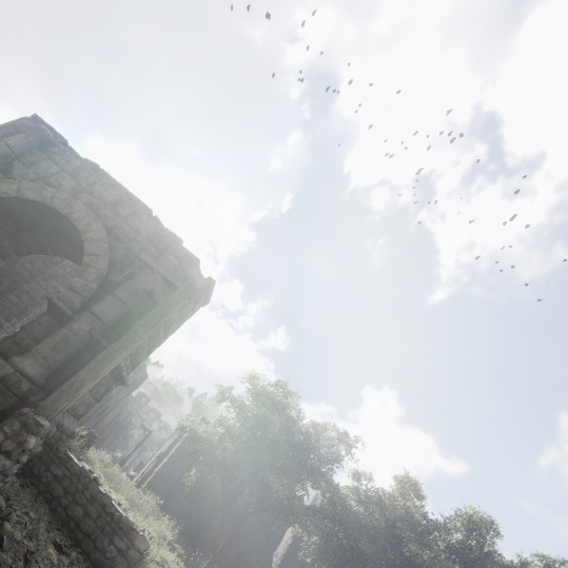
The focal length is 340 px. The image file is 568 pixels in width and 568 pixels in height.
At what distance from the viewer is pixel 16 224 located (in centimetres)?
1018

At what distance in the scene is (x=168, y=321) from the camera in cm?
1007

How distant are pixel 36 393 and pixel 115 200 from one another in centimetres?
571

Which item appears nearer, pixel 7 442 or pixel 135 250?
pixel 7 442

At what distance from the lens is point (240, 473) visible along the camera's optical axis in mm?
16051

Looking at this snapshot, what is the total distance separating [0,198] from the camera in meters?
9.25

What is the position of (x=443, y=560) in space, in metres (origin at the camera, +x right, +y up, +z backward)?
(5.02, -8.72, -10.31)

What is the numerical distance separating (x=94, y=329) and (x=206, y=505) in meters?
18.7

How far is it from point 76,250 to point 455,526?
58.9 feet

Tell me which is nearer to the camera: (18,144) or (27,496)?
(27,496)

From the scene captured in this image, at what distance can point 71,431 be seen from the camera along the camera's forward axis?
8.77m

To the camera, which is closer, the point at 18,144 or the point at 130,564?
the point at 130,564

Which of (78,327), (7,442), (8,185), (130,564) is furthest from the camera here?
(8,185)

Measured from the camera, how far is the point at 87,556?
648 centimetres

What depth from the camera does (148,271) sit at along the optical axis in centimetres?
937

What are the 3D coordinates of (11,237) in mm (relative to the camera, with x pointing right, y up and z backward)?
(-8246, 1384, -10513)

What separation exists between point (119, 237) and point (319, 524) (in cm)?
1422

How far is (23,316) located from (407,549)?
2043 cm

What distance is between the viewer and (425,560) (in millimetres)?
11192

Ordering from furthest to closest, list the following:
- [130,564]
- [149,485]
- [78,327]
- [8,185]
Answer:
[149,485]
[8,185]
[78,327]
[130,564]

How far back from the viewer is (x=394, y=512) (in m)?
12.5

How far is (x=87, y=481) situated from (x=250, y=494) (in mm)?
10745

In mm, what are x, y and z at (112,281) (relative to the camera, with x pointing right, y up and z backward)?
(-4555, 40, -9121)
